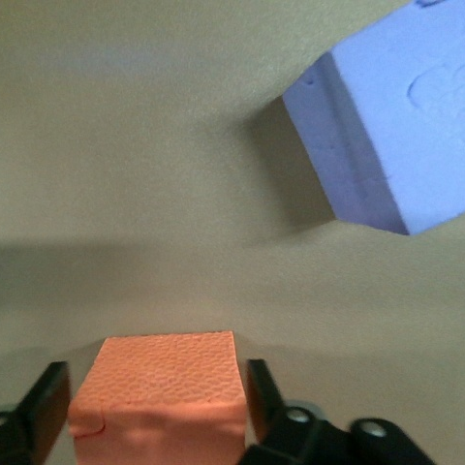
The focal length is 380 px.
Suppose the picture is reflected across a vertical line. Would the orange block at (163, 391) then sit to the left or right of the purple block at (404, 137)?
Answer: right
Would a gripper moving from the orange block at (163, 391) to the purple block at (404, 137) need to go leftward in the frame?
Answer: no
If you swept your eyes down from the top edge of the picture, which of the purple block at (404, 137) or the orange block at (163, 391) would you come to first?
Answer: the purple block
